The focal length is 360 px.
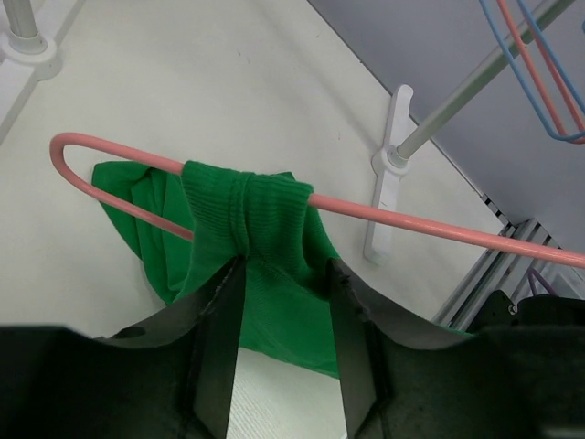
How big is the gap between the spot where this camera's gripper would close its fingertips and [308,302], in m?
0.03

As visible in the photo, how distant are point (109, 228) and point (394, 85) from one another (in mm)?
596

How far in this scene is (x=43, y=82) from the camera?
425 mm

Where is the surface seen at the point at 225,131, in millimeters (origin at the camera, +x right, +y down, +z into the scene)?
(-96, -128, 496)

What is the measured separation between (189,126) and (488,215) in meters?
0.53

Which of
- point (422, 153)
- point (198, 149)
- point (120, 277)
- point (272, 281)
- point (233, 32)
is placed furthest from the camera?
point (422, 153)

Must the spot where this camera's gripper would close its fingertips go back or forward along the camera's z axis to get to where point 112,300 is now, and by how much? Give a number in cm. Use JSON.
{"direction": "forward", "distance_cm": 21.0}

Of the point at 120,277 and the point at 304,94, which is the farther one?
the point at 304,94

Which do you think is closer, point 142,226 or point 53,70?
point 142,226

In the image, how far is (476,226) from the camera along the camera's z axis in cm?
61.3

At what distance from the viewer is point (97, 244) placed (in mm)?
375

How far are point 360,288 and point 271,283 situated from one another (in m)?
0.06

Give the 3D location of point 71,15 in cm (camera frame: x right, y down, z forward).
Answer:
(-29.5, -27.6, 46.8)

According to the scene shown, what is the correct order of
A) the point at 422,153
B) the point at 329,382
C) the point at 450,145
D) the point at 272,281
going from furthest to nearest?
1. the point at 450,145
2. the point at 422,153
3. the point at 329,382
4. the point at 272,281

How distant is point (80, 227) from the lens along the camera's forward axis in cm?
37.6

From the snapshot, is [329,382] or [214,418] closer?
[214,418]

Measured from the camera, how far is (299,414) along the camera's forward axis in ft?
1.25

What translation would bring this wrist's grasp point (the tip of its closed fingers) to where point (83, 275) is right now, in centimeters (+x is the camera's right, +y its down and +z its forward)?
(-21.1, 3.4, 20.8)

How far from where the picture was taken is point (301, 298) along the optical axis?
0.551 feet

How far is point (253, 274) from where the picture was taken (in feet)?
0.52

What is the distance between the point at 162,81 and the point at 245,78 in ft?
0.42

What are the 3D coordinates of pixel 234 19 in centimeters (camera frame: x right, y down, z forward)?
(-10.0, -34.3, 59.7)

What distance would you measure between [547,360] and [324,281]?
0.13 meters

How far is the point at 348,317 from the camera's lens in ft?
0.32

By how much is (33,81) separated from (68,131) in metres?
0.07

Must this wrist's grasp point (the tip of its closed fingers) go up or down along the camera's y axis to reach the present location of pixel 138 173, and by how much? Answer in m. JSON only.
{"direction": "up", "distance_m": 0.075}

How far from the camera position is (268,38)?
1.997ft
